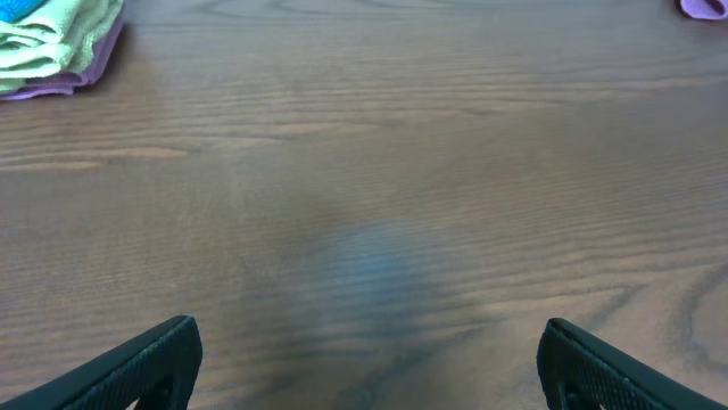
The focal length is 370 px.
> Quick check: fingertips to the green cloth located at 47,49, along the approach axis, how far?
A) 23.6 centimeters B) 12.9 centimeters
A
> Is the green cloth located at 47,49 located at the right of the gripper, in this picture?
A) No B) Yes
A
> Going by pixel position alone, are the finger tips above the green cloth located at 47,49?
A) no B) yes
A
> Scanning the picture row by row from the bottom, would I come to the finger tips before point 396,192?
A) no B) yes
B
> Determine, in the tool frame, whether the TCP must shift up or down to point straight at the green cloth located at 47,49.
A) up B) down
A
